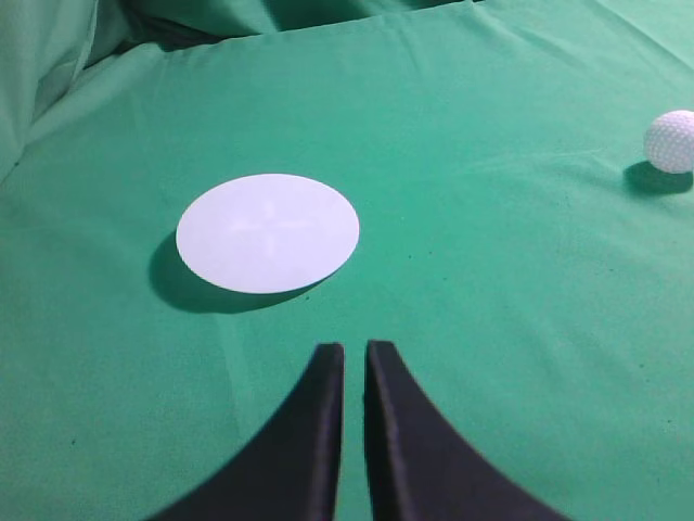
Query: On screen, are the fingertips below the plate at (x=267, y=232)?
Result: yes
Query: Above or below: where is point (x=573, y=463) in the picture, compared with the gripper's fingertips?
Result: below
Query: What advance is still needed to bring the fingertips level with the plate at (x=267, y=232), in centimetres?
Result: 22.4 centimetres
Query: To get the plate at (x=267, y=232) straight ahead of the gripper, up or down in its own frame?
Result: down
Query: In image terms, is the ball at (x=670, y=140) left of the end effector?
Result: no
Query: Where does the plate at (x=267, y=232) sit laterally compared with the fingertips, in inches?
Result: left: 2.2 inches
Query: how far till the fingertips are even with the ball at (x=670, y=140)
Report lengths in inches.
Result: 9.1 inches
